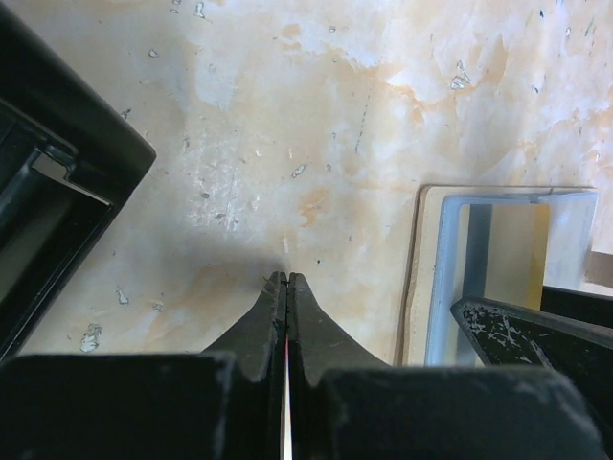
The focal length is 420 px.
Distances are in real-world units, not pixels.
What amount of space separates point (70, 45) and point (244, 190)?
6.3 cm

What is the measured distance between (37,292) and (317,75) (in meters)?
0.107

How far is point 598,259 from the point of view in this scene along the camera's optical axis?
0.906ft

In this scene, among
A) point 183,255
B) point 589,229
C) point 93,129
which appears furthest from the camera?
point 589,229

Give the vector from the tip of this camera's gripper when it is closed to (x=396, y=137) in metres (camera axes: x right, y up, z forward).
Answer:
(0.043, 0.056, 0.019)

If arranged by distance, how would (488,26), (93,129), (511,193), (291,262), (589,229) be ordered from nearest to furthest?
(93,129)
(291,262)
(488,26)
(511,193)
(589,229)

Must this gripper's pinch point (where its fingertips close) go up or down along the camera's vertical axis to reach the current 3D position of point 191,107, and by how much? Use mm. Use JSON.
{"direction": "up", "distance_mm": 56}

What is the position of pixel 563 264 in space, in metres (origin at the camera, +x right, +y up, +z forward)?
(0.158, -0.022, 0.260)

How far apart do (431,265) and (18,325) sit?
0.530 feet

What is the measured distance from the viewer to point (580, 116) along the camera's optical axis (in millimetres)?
238

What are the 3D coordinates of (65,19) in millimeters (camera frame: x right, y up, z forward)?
(-61, 53, 100)

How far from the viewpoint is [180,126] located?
0.398ft

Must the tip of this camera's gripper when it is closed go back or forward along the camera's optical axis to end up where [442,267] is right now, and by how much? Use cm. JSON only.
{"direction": "forward", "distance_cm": 4.4}

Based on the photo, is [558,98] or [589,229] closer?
[558,98]

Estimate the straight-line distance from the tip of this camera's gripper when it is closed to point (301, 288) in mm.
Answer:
25

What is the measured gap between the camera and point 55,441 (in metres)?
0.028

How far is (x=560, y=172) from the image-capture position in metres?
0.240

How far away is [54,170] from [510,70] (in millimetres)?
199

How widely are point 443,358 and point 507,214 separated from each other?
0.253ft

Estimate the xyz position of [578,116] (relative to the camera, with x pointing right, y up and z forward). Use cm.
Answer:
(15.3, 6.4, 23.7)

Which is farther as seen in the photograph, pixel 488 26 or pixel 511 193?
pixel 511 193

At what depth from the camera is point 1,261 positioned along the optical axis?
0.071 m

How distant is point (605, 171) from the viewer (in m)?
0.269

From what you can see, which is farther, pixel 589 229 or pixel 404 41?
pixel 589 229

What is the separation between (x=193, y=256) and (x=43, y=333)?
4.8cm

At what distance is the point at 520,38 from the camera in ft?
0.641

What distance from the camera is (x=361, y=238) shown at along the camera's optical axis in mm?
170
